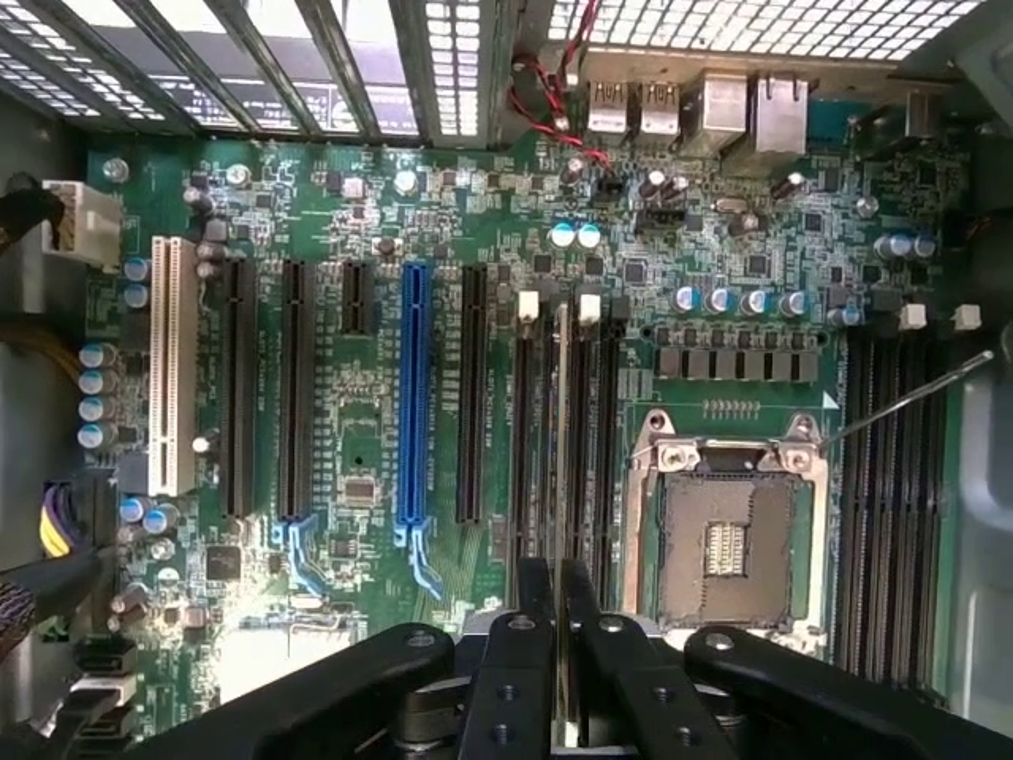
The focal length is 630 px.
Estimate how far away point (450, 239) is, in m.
0.223
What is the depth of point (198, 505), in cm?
22.0
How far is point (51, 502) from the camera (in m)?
0.188
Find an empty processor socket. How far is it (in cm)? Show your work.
Location: (725, 531)
Edge pixels: (663, 547), (789, 554)
Size in the image = sqrt((789 - 663)**2 + (554 - 547)**2) = 126 px
Actual size ~ 4.8 cm
Distance from the camera = focal length * actual size / size in the image = 630 * 4.8 / 126 = 24.0 cm
